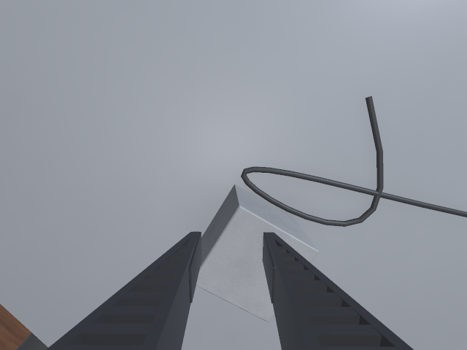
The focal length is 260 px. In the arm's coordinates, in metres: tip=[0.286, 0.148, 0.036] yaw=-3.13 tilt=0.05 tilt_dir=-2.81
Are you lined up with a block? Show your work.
Block: at (243, 251)
Where the gripper would land: (226, 186)
Error right in the image ≈ 0.008 m
Error up in the image ≈ -0.026 m
Image right, in the arm's axes = (cos(yaw), sin(yaw)) = (cos(-3.13), sin(-3.13)) = (-1.000, -0.012)
Image up, in the arm's axes = (-sin(yaw), cos(yaw)) = (0.012, -1.000)
Move = error right × image right + error up × image up = 0.008 × (-1.000, -0.012) + (-0.026) × (0.012, -1.000) = (-0.008, 0.026) m
New position = tip + move = (0.286, 0.148) + (-0.008, 0.026) = (0.278, 0.174) m
Distance to move = √((-0.008)² + 0.026²) = 0.027 m
Lined up (within 0.02 m)? 0.027 ≥ 0.02, so no
